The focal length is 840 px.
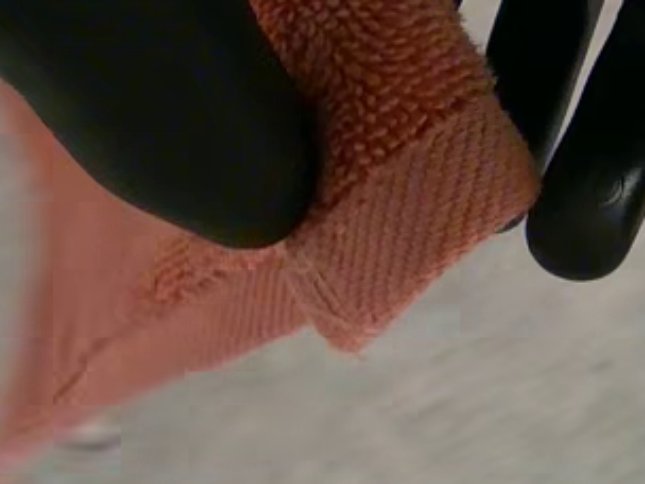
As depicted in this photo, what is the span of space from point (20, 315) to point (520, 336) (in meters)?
0.344

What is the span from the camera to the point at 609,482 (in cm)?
57.6

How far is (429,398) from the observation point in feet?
1.918

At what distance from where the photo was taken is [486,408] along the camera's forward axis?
582 millimetres

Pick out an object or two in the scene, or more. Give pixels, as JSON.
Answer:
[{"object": "towel", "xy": [395, 153]}]

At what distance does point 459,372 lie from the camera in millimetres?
583

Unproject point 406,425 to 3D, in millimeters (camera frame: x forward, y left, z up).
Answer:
(586, -60, -130)

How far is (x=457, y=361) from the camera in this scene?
0.583 meters

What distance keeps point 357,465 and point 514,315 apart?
0.155 m

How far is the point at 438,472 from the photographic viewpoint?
585 mm

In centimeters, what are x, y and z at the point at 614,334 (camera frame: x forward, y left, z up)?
(57.4, -20.9, -6.6)

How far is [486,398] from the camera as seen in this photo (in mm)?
582

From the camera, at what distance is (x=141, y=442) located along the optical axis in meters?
0.600
